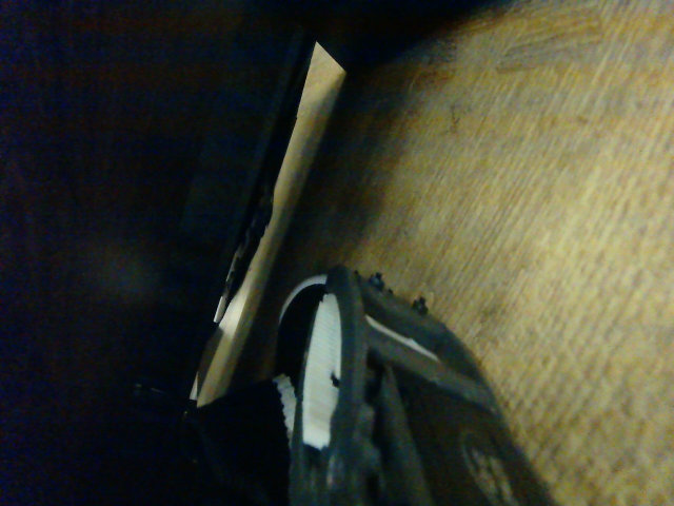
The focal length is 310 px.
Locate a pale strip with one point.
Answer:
(283,210)

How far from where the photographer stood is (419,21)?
0.548 ft

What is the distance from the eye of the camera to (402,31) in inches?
7.15

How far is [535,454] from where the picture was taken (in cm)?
6.0

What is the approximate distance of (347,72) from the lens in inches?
11.04

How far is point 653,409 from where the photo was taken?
0.152 feet

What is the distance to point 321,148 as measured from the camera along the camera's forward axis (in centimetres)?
27.6

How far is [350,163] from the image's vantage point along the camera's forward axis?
0.659ft
